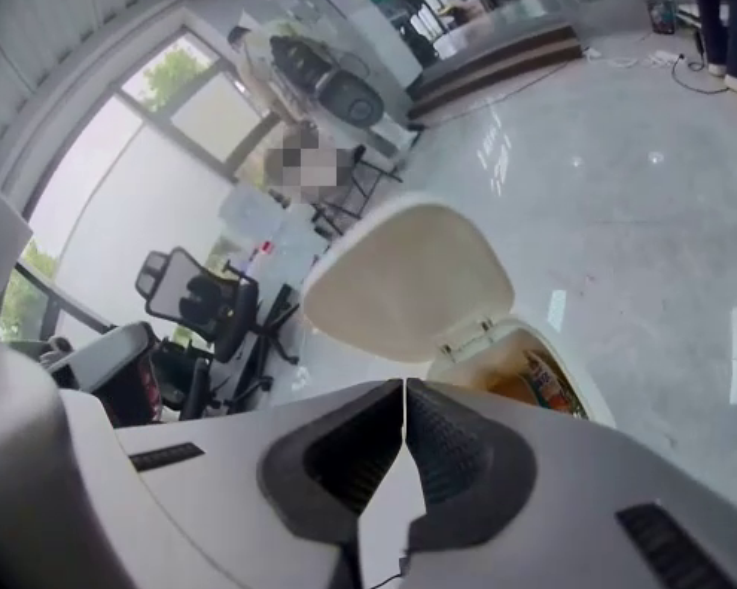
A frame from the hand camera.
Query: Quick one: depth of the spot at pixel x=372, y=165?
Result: It's 1.411 m away.
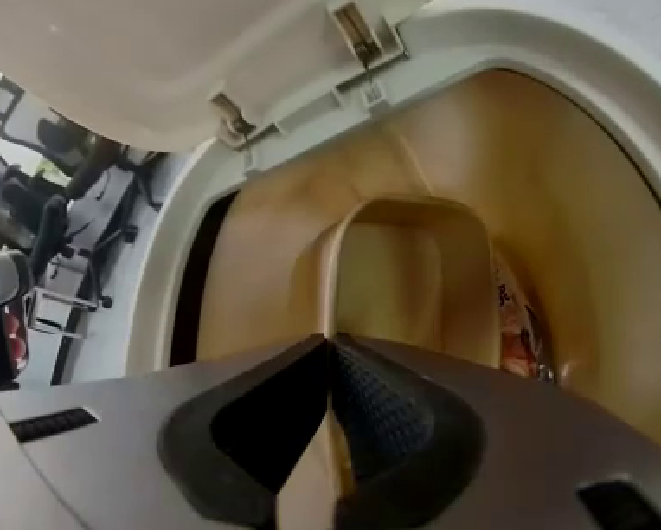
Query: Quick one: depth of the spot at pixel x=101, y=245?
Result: It's 1.327 m away.
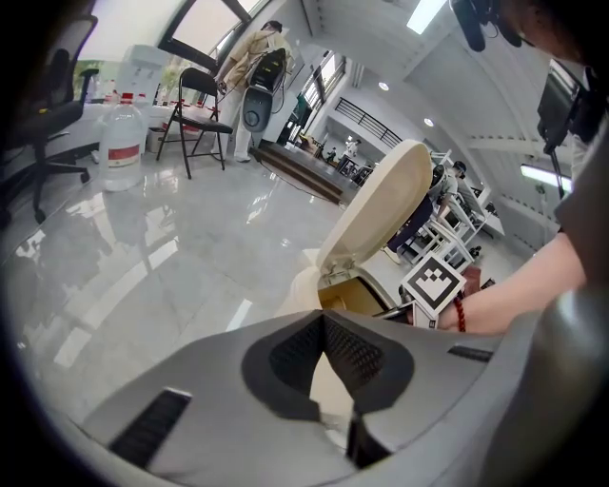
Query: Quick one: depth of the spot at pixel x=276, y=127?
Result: It's 2.117 m away.
